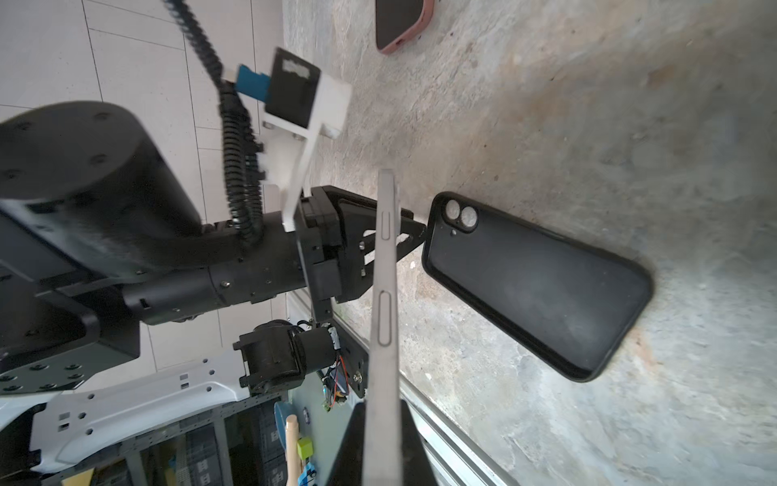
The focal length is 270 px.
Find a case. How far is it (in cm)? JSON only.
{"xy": [534, 286], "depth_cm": 18.5}
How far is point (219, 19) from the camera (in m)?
0.522
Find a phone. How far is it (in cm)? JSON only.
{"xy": [385, 273], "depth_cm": 8.8}
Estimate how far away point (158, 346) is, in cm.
60.2
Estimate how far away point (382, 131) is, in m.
0.305
